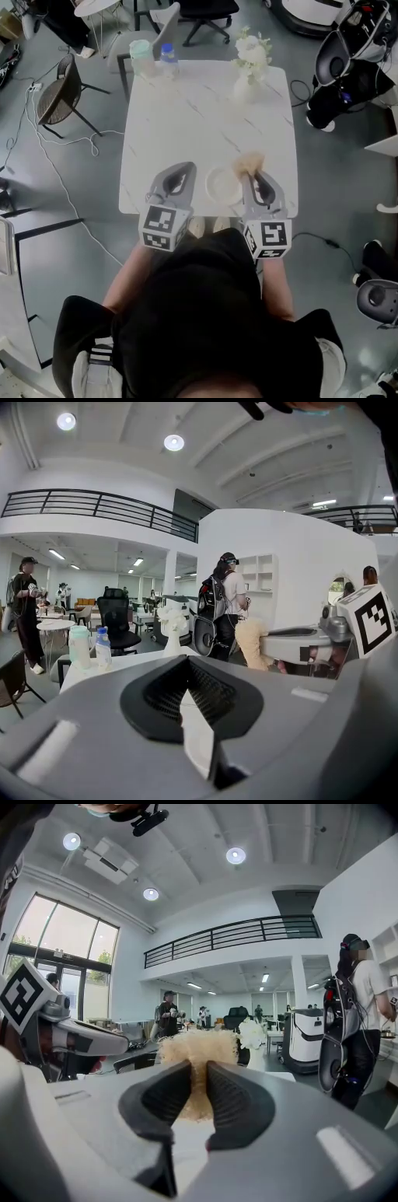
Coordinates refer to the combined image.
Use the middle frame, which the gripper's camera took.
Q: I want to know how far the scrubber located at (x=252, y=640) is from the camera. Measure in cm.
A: About 15.3 cm
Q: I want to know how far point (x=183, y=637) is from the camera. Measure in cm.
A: About 249.9 cm
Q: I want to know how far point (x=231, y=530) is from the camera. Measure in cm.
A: About 263.6 cm
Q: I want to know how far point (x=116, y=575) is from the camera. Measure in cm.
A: About 498.0 cm
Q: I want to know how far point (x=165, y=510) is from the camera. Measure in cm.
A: About 299.2 cm
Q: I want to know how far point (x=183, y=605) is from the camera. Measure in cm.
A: About 243.2 cm
